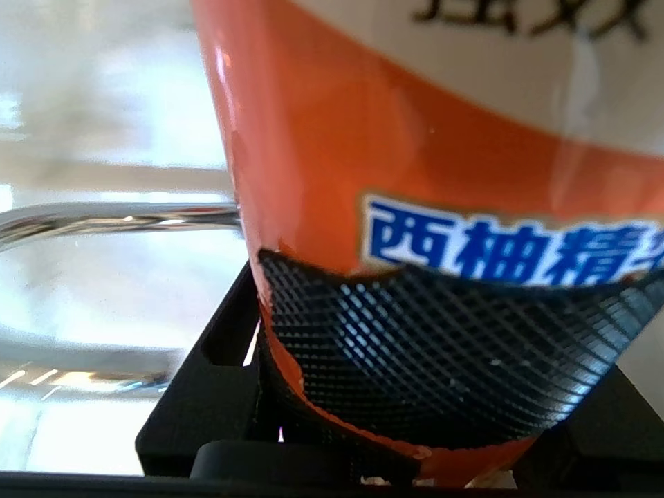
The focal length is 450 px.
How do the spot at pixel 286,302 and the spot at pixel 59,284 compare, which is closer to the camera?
the spot at pixel 286,302

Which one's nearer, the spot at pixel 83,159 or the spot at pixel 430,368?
the spot at pixel 430,368

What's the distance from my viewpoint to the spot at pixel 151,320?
approx. 44.4 cm

